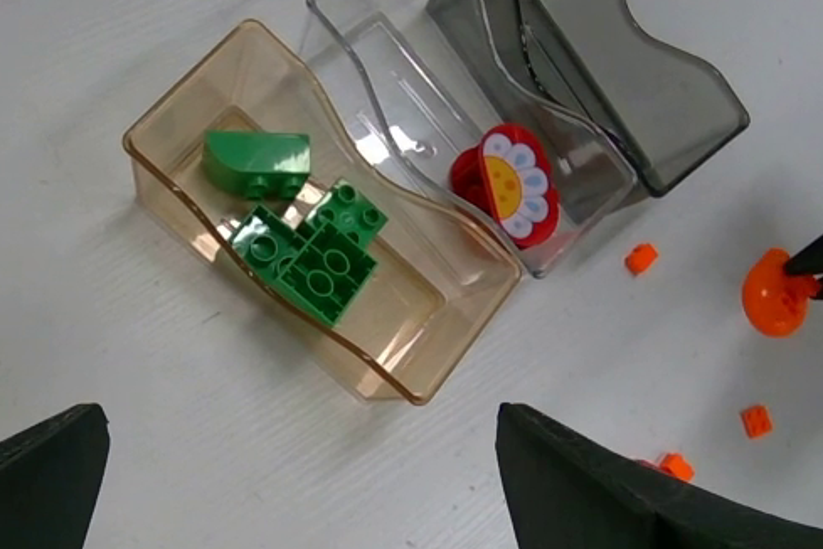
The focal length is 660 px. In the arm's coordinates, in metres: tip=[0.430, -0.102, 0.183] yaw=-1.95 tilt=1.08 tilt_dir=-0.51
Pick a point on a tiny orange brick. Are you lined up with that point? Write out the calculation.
Tiny orange brick: at (758, 418)
Going straight down, the gripper lands at: (225, 444)
Error right in the image ~ 0.316 m
Error up in the image ~ 0.015 m
Image right, in the arm's axes = (cos(yaw), sin(yaw)) = (cos(-1.95), sin(-1.95)) = (-0.370, -0.929)
Image up, in the arm's axes = (-sin(yaw), cos(yaw)) = (0.929, -0.370)
Move = error right * image right + error up * image up = 0.316 * (-0.370, -0.929) + 0.015 * (0.929, -0.370) = (-0.103, -0.299) m
Target = tip + move = (0.430, -0.102) + (-0.103, -0.299) = (0.327, -0.401) m
Length of the move = sqrt((-0.103)**2 + (-0.299)**2) = 0.316 m
Lined up (within 0.02 m)? 0.316 >= 0.02, so no
